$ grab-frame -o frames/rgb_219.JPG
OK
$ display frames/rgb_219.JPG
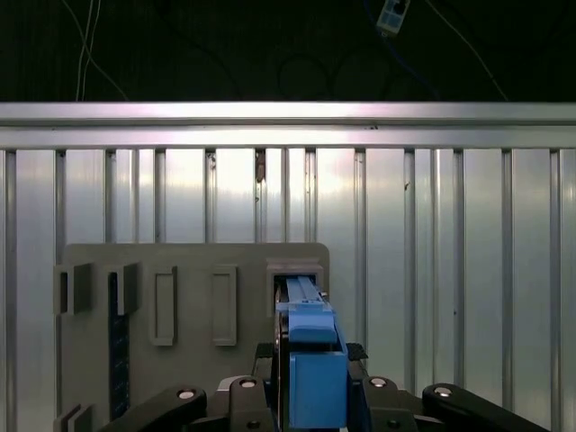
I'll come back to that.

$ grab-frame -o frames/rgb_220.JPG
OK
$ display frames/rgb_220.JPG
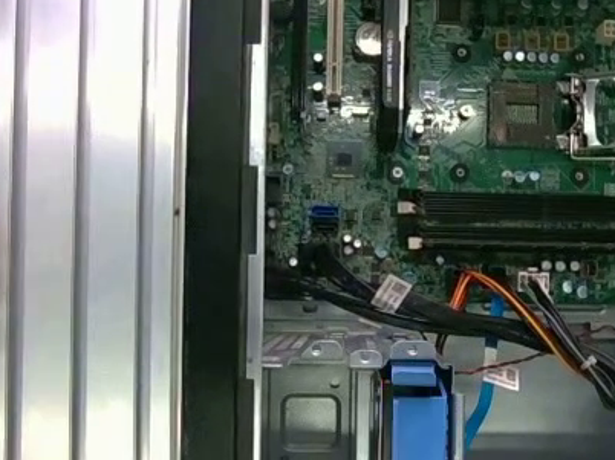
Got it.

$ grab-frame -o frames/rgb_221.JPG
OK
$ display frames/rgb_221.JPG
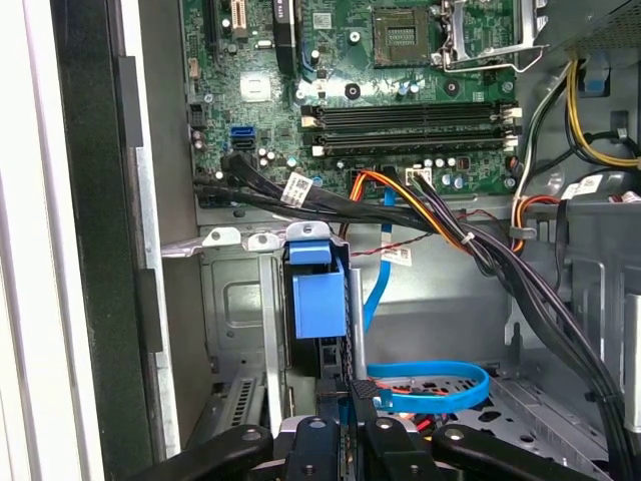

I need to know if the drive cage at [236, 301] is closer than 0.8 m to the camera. yes
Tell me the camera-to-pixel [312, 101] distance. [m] 0.293 m
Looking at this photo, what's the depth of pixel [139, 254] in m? 0.145 m
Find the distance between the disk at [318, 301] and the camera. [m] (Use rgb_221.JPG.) 0.163 m
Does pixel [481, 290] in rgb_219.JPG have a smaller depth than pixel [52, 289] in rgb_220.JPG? yes
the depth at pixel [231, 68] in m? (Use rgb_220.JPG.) 0.221 m
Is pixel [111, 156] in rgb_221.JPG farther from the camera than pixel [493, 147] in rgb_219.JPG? no
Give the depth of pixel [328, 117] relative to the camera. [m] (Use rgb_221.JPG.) 0.287 m
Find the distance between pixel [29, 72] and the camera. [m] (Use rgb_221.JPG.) 0.299 m
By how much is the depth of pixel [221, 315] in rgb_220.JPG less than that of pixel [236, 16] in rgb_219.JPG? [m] 0.908 m
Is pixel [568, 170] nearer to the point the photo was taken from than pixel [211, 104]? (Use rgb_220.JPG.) no
